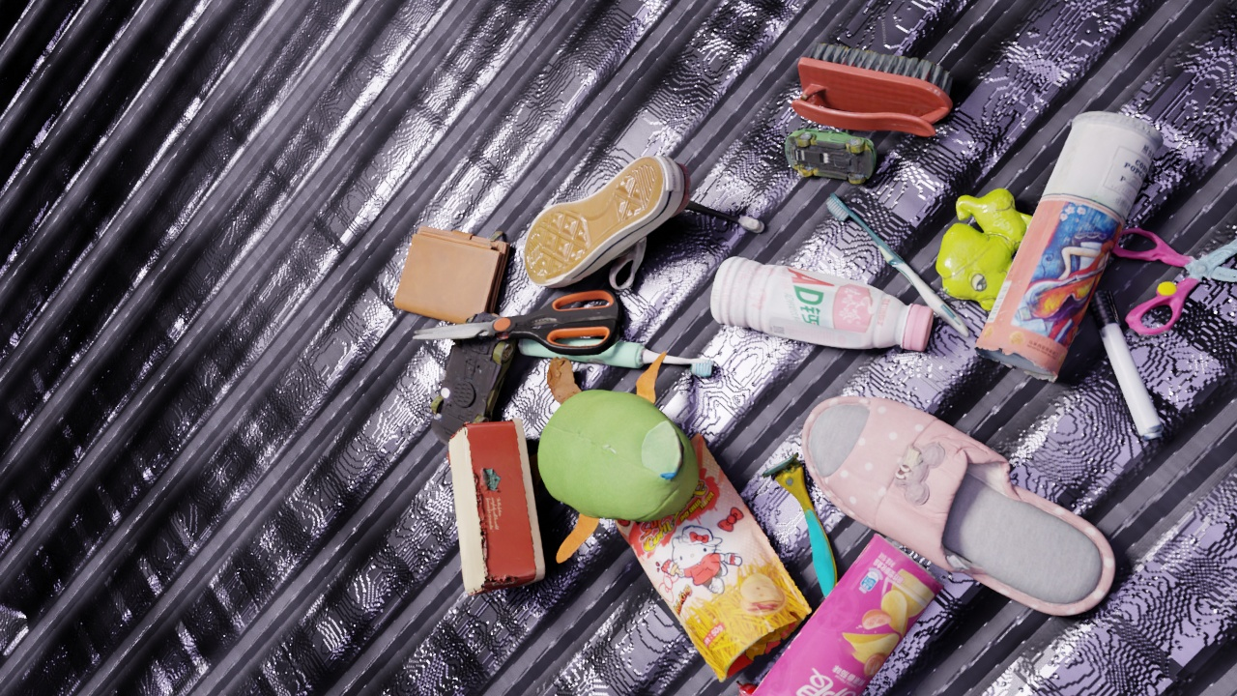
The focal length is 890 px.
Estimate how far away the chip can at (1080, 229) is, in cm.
74.0
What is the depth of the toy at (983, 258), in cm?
78.7
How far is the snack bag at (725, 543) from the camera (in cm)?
83.4
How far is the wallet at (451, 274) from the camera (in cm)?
103.4
